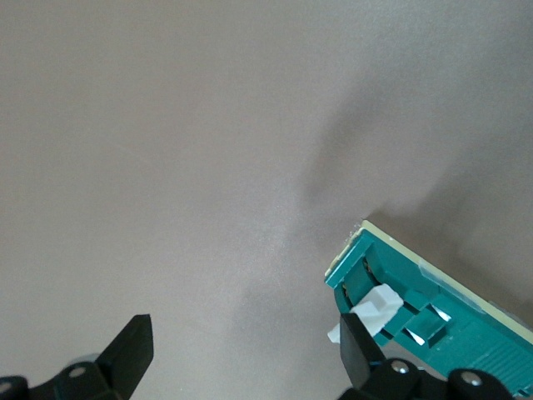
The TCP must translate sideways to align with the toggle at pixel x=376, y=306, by 66 mm right.
